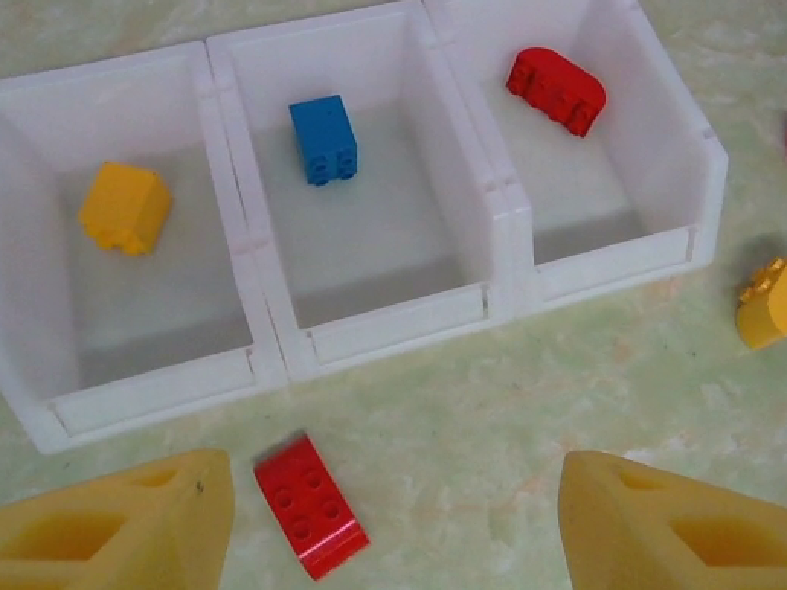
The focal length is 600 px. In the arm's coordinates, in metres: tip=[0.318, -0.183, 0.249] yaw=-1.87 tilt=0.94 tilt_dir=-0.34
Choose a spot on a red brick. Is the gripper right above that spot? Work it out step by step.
Red brick: at (310, 505)
Where the gripper would land: (369, 504)
Gap right in the picture ≈ -0.029 m
Gap up in the picture ≈ -0.002 m
Picture right, in the arm's axes = (cos(yaw), sin(yaw)) = (cos(-1.87), sin(-1.87)) = (-0.295, -0.956)
Picture up, in the arm's axes = (-sin(yaw), cos(yaw)) = (0.956, -0.295)
Move = gap right * picture right + gap up * picture up = -0.029 * (-0.295, -0.956) + (-0.002) * (0.956, -0.295) = (0.007, 0.028) m
New position = tip + move = (0.318, -0.183) + (0.007, 0.028) = (0.325, -0.155) m
Length of the move = sqrt(0.007^2 + 0.028^2) = 0.029 m
Lined up (within 0.02 m)? 0.029 >= 0.02, so no
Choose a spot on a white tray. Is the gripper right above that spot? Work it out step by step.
White tray: at (389, 333)
Where the gripper would land: (369, 504)
Gap right in the picture ≈ 0.007 m
Gap up in the picture ≈ 0.079 m
Picture right, in the arm's axes = (cos(yaw), sin(yaw)) = (cos(-1.87), sin(-1.87)) = (-0.295, -0.956)
Picture up, in the arm's axes = (-sin(yaw), cos(yaw)) = (0.956, -0.295)
Move = gap right * picture right + gap up * picture up = 0.007 * (-0.295, -0.956) + 0.079 * (0.956, -0.295) = (0.073, -0.030) m
New position = tip + move = (0.318, -0.183) + (0.073, -0.030) = (0.391, -0.213) m
Length of the move = sqrt(0.073^2 + (-0.030)^2) = 0.079 m
Lined up (within 0.02 m)? 0.079 >= 0.02, so no
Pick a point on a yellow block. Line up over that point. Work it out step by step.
Yellow block: at (124, 209)
Where the gripper would land: (369, 504)
Gap right in the picture ≈ -0.139 m
Gap up in the picture ≈ 0.145 m
Picture right, in the arm's axes = (cos(yaw), sin(yaw)) = (cos(-1.87), sin(-1.87)) = (-0.295, -0.956)
Picture up, in the arm's axes = (-sin(yaw), cos(yaw)) = (0.956, -0.295)
Move = gap right * picture right + gap up * picture up = -0.139 * (-0.295, -0.956) + 0.145 * (0.956, -0.295) = (0.180, 0.090) m
New position = tip + move = (0.318, -0.183) + (0.180, 0.090) = (0.498, -0.093) m
Length of the move = sqrt(0.180^2 + 0.090^2) = 0.201 m
Lined up already (within 0.02 m)? 0.201 >= 0.02, so no
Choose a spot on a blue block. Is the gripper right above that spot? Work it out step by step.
Blue block: at (324, 139)
Where the gripper would land: (369, 504)
Gap right in the picture ≈ -0.034 m
Gap up in the picture ≈ 0.194 m
Picture right, in the arm's axes = (cos(yaw), sin(yaw)) = (cos(-1.87), sin(-1.87)) = (-0.295, -0.956)
Picture up, in the arm's axes = (-sin(yaw), cos(yaw)) = (0.956, -0.295)
Move = gap right * picture right + gap up * picture up = -0.034 * (-0.295, -0.956) + 0.194 * (0.956, -0.295) = (0.195, -0.025) m
New position = tip + move = (0.318, -0.183) + (0.195, -0.025) = (0.513, -0.208) m
Length of the move = sqrt(0.195^2 + (-0.025)^2) = 0.197 m
Lined up (within 0.02 m)? 0.197 >= 0.02, so no
